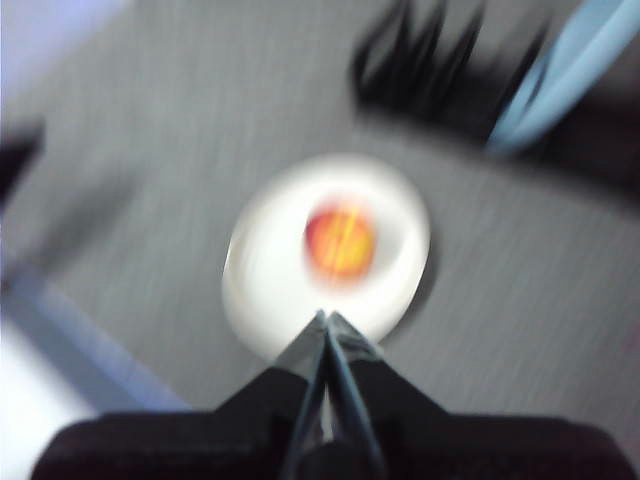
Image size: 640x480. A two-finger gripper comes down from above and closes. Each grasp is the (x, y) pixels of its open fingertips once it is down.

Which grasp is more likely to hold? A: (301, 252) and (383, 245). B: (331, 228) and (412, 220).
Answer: A

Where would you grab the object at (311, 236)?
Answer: [[296, 261], [385, 234]]

